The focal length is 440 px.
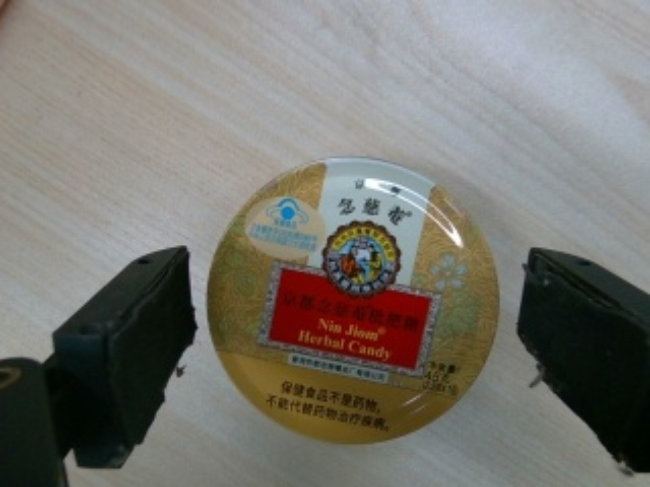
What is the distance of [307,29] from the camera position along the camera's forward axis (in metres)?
0.12

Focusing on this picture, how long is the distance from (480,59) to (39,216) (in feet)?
0.44

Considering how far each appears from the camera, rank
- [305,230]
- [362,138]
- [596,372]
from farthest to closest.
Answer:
[362,138] > [305,230] > [596,372]

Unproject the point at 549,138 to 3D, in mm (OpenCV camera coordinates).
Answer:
(62, -29, 123)

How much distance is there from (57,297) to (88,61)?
0.07 metres

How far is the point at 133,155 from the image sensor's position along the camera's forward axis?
4.97 inches

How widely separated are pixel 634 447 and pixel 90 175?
0.14 meters

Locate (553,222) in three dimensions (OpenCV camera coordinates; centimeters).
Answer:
(6.4, -0.6, 12.5)

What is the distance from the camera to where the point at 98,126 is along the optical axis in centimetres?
12.6

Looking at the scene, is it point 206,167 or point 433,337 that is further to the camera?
point 206,167

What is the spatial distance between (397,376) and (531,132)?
76mm

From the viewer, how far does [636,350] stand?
0.210 ft

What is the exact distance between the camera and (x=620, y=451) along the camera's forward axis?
2.64 inches

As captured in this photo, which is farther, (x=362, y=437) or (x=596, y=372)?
(x=362, y=437)

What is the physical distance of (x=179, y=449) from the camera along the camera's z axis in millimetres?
135

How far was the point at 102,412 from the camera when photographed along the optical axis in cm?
6.3

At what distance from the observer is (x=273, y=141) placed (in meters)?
0.12

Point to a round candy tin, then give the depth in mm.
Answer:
(354, 299), 105 mm
